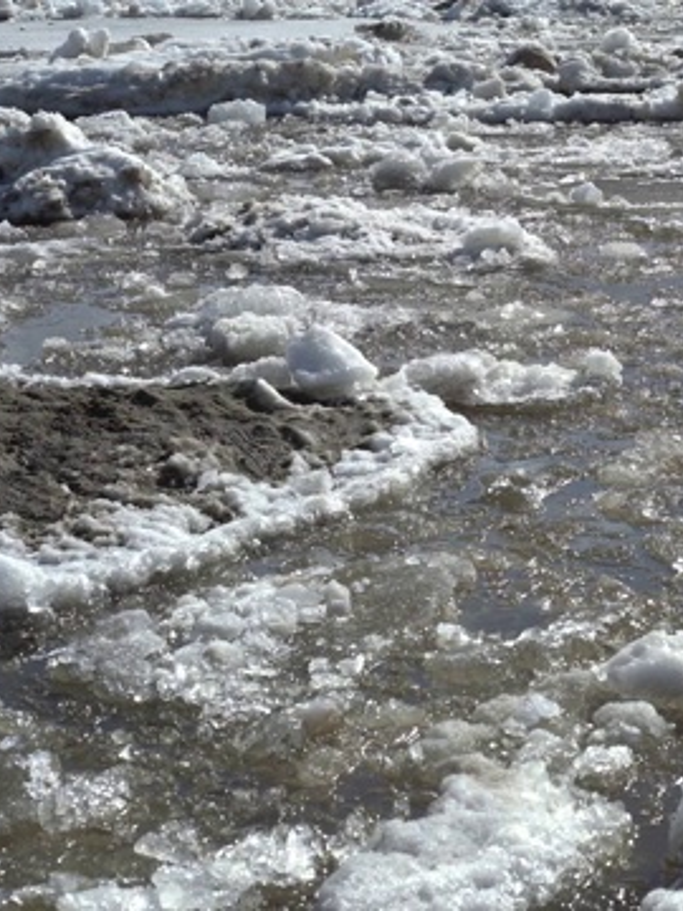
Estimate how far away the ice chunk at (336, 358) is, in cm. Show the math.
Edges: (287, 368), (377, 368)
Actual size ≈ 29.0 cm
Size in pixels = 377 − 287 = 90 px
Focal length ≈ 1640 px
Distance from the camera = focal length × actual size ÷ size in pixels = 1640 × 29.0 ÷ 90 = 528.4 cm
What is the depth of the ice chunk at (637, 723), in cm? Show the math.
Edges: (592, 722), (672, 726)
Actual size ≈ 15.9 cm
Size in pixels = √((672 − 592)² + (726 − 722)²) = 80 px
Distance from the camera = focal length × actual size ÷ size in pixels = 1640 × 15.9 ÷ 80 = 325.9 cm
